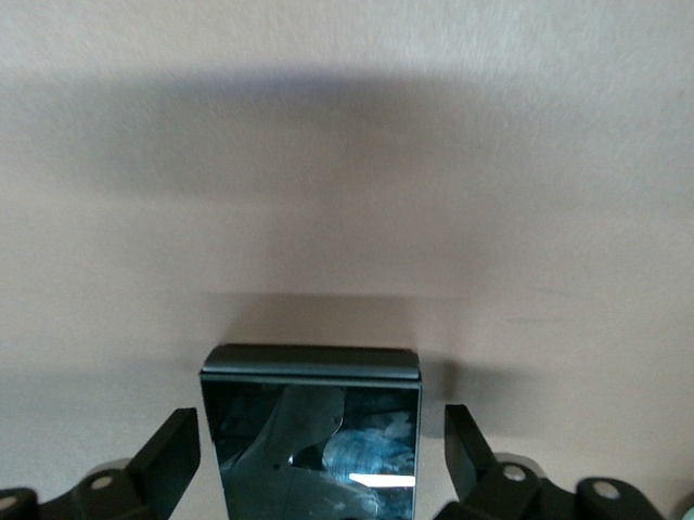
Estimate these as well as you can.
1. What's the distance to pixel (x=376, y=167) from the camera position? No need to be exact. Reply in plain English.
Its depth is about 12 centimetres.
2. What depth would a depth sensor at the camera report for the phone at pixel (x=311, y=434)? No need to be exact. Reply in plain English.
14 centimetres from the camera.
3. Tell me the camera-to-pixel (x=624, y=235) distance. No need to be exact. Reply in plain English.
Around 12 centimetres.
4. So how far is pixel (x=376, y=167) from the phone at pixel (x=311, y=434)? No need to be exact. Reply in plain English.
It comes to 9 centimetres.
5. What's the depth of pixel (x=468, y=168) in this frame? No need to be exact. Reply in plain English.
Its depth is about 12 centimetres.
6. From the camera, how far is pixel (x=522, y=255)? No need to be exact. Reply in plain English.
Roughly 13 centimetres.
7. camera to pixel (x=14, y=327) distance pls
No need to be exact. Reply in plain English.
The depth is 15 centimetres.
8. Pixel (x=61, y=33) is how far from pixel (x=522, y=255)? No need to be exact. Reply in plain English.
Somewhere around 15 centimetres.
